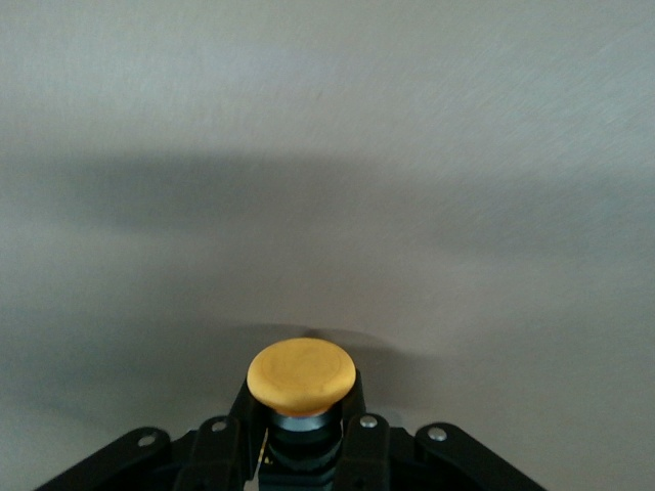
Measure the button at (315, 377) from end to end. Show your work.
Actual span ≈ 4.0 cm
Edges: (247, 377), (355, 377)
Apparent span = 355 - 247 = 108 px
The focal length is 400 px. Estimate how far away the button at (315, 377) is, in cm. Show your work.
Distance = focal length × actual span / apparent span = 400 × 4.0 / 108 = 14.8 cm
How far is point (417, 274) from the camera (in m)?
0.16
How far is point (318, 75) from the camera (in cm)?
15.0
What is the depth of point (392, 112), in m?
0.15
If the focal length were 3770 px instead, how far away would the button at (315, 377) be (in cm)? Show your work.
Distance = focal length × actual span / apparent span = 3770 × 4.0 / 108 = 139.6 cm
